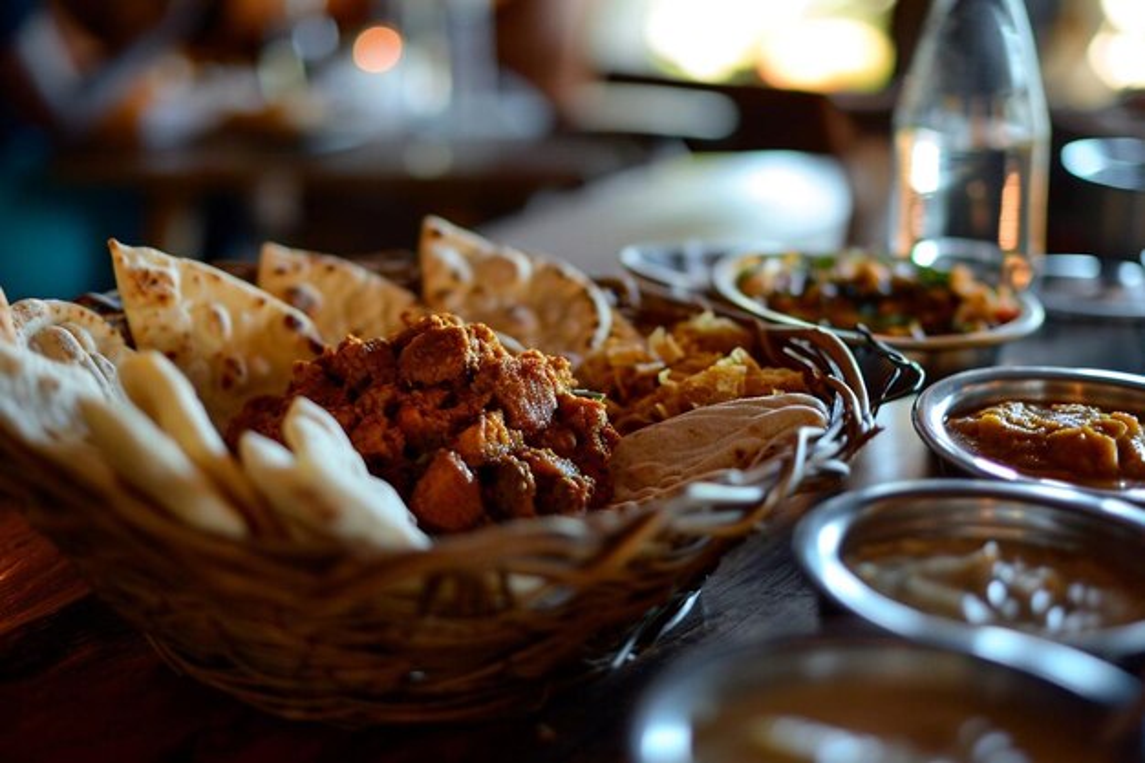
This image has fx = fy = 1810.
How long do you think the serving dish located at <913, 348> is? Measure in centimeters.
~15.2 centimeters.
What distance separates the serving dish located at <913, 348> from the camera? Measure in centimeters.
~84.1 centimeters.
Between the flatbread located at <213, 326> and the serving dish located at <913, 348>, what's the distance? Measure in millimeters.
~319 millimeters.
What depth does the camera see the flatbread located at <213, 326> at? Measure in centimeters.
~79.0 centimeters.
